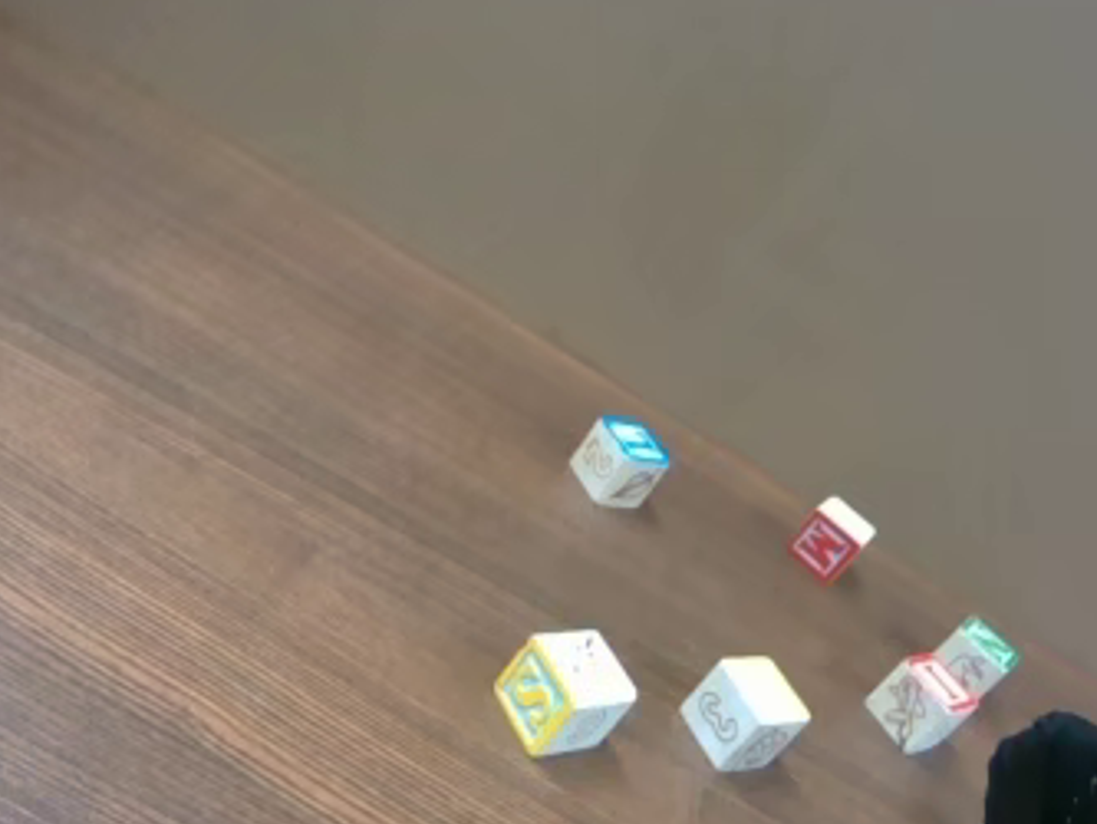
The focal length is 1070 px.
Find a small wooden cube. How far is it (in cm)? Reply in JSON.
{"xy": [742, 713], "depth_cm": 38.5}
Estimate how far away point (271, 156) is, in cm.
62.8
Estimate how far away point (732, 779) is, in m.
0.39
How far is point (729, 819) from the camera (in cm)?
37.1
